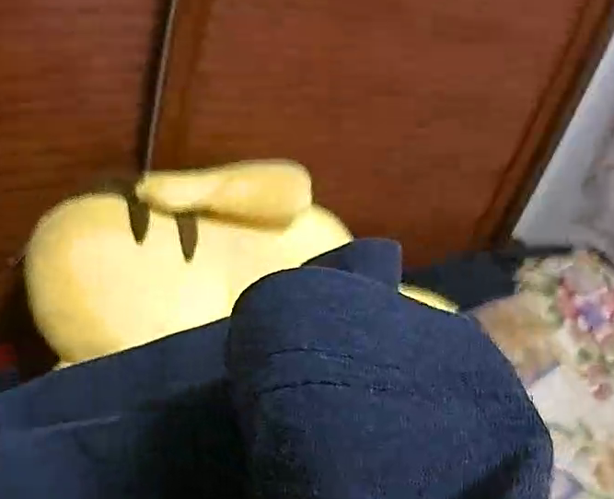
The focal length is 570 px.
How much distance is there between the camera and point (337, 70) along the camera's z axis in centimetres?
70.9

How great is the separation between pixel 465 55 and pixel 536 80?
7.63 inches

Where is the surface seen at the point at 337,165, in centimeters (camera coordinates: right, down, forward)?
(4.3, -12.1, 81.0)

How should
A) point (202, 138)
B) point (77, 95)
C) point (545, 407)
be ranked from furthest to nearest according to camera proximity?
point (545, 407) > point (202, 138) > point (77, 95)

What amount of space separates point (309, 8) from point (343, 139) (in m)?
0.211

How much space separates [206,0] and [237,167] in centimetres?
19.0

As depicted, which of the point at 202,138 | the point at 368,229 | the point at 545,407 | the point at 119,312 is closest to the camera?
the point at 119,312

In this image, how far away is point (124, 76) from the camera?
61.1 cm

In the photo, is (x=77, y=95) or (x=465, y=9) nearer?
(x=77, y=95)

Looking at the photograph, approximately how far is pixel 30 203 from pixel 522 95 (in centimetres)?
77.9

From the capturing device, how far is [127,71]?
0.610 m

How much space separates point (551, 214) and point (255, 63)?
5.434ft

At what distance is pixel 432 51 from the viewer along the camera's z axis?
29.74 inches

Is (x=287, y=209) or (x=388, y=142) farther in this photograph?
(x=388, y=142)

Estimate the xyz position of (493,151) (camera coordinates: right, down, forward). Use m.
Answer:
(0.329, -0.180, 0.965)

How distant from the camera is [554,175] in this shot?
77.25 inches

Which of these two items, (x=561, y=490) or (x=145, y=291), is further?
(x=561, y=490)

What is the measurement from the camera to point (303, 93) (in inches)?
27.83

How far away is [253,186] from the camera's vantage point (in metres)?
0.607

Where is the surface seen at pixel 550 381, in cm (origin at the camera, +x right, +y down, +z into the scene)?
(40.1, 21.0, 85.4)

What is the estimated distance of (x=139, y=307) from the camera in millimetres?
512

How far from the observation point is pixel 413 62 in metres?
0.753

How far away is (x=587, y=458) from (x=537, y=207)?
4.772 ft
